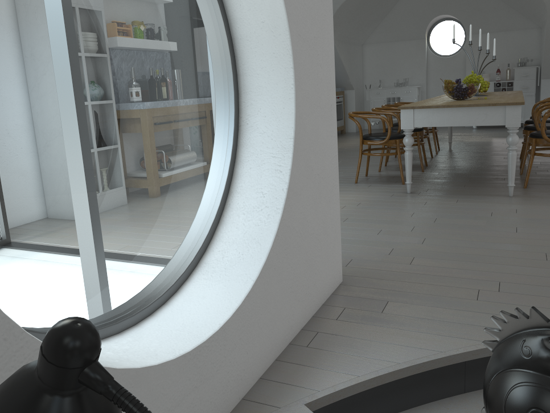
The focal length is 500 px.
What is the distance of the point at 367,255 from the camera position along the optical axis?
3.05 metres

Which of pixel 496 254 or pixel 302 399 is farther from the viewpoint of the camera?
pixel 496 254

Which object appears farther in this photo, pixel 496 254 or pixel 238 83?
pixel 496 254

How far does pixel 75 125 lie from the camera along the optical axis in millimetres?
17239

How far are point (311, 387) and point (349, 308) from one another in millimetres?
648

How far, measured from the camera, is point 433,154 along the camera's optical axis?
7020 millimetres

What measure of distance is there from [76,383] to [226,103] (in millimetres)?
17277

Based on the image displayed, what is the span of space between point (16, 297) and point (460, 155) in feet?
52.3

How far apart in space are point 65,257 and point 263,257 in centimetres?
1814

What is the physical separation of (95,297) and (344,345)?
16.8 m

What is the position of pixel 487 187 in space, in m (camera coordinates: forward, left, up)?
(4.72, -1.99, 0.18)

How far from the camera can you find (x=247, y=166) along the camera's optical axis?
209cm

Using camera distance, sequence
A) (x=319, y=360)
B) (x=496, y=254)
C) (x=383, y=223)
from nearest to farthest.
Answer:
1. (x=319, y=360)
2. (x=496, y=254)
3. (x=383, y=223)

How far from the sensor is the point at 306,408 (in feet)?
5.41

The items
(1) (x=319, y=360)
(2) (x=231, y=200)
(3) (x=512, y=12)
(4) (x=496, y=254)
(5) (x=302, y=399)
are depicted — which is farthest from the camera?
(3) (x=512, y=12)

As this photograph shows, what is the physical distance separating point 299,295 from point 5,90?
19.5 m

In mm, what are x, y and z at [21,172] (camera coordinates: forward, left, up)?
(18777, 9424, 1252)

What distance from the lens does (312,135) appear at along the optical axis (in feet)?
7.22

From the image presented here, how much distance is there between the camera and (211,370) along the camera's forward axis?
60.5 inches

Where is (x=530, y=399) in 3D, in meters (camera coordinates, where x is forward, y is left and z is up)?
(1.33, -0.67, -0.50)

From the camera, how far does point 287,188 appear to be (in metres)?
1.99

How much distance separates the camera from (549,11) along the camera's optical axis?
7.71m

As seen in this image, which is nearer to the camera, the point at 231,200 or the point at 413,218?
the point at 231,200
